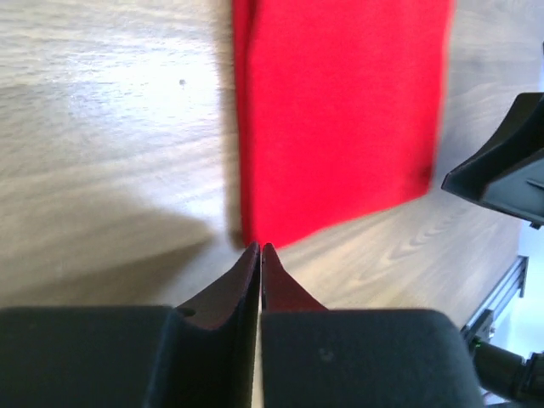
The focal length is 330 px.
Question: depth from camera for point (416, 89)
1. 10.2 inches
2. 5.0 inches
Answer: 1. 10.2 inches

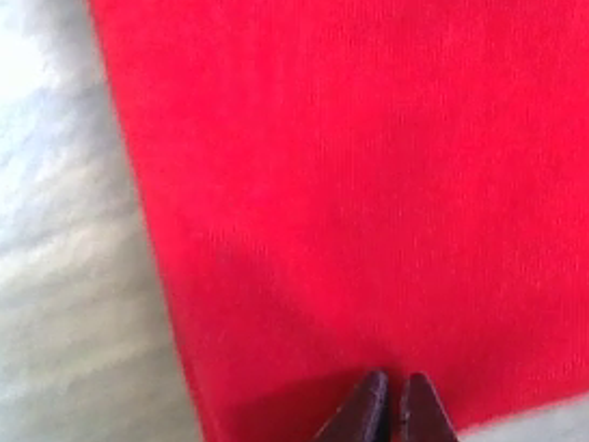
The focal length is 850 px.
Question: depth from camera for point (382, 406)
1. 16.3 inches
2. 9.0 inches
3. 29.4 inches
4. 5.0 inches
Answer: 4. 5.0 inches

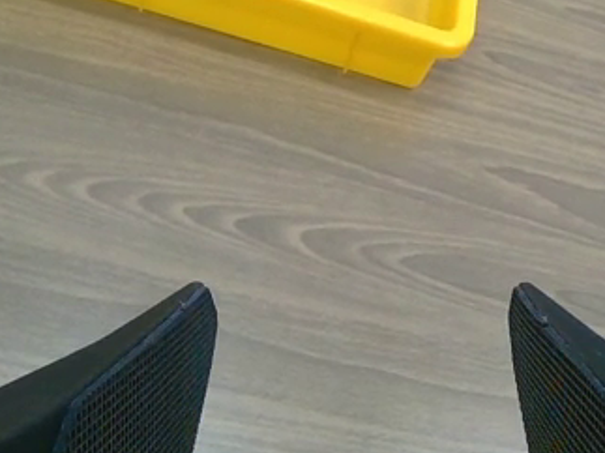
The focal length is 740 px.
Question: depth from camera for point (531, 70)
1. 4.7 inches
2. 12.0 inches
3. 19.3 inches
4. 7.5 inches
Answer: 3. 19.3 inches

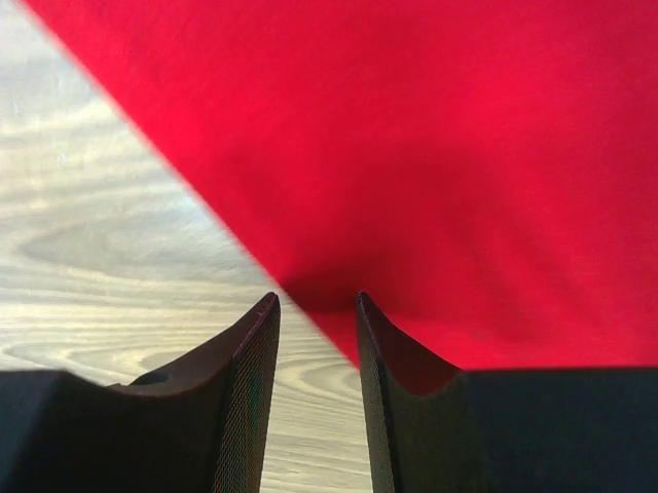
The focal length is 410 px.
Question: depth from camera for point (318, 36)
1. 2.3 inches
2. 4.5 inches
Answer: 2. 4.5 inches

